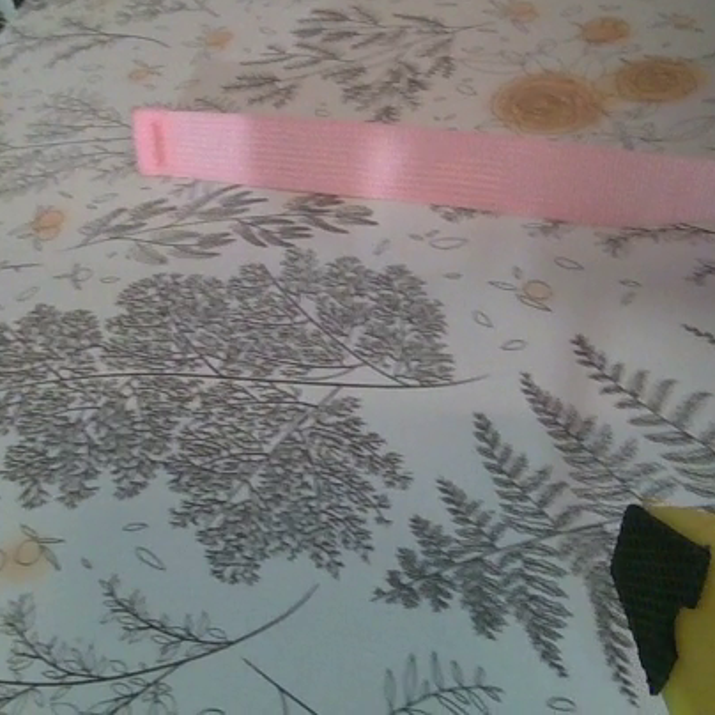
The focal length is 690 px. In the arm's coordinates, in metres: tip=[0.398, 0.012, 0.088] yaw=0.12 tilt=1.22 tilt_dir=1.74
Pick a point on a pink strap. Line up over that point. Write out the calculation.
Pink strap: at (570, 183)
Going straight down, the gripper lands at: (330, 686)
Gap right in the picture: about 0.086 m
Gap up in the picture: about 0.130 m
Picture right, in the arm's axes = (cos(yaw), sin(yaw)) = (cos(0.12), sin(0.12)) = (0.993, 0.120)
Picture up, in the arm's axes = (-sin(yaw), cos(yaw)) = (-0.120, 0.993)
Move = gap right * picture right + gap up * picture up = 0.086 * (0.993, 0.120) + 0.130 * (-0.120, 0.993) = (0.070, 0.139) m
New position = tip + move = (0.398, 0.012) + (0.070, 0.139) = (0.468, 0.151) m
Length of the move = sqrt(0.070^2 + 0.139^2) = 0.156 m
Lined up to begin with (within 0.02 m)? 0.156 >= 0.02, so no
